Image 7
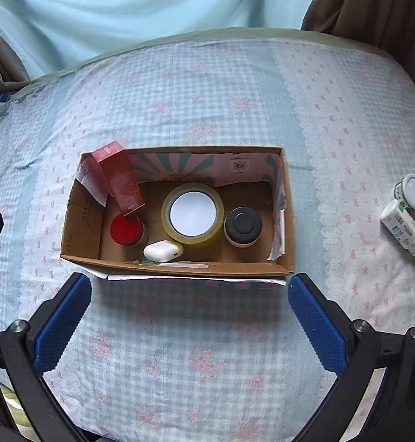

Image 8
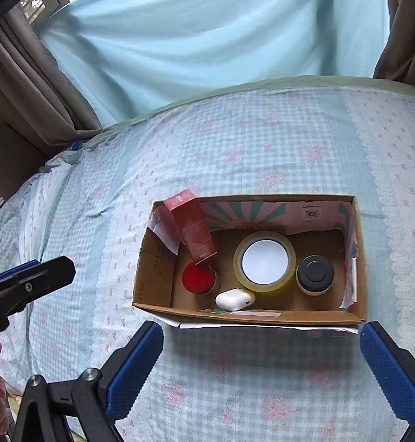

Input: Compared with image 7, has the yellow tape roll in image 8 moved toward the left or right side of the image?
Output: Right
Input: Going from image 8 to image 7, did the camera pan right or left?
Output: Right
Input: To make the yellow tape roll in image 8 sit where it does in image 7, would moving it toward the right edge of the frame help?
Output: No
